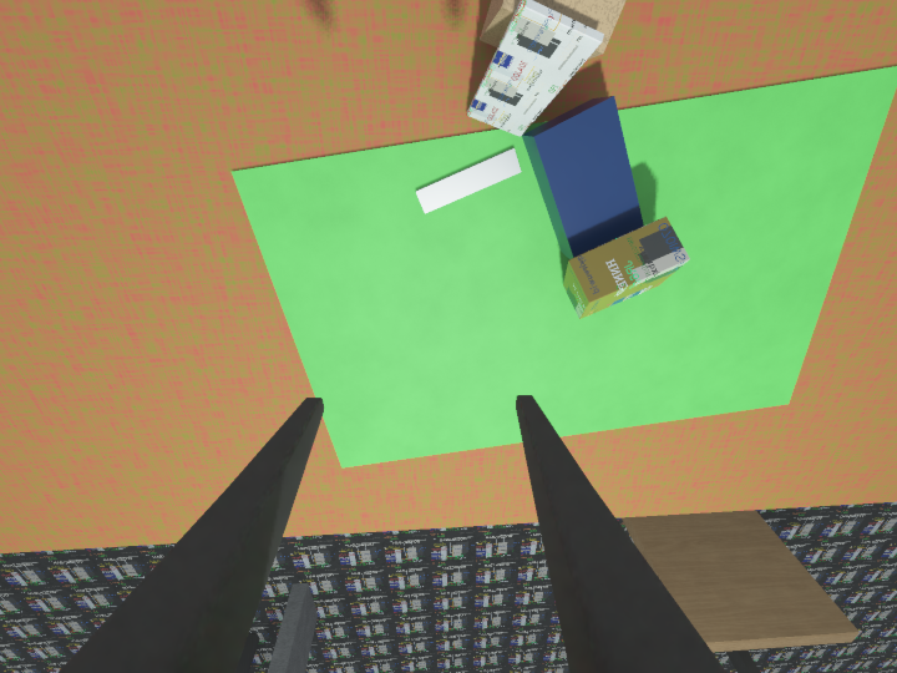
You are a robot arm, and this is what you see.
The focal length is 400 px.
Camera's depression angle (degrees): 62
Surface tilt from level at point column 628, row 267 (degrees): 39
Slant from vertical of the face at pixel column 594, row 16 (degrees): 90
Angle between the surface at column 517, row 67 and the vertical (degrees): 25
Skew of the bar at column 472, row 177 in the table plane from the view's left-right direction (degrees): 22
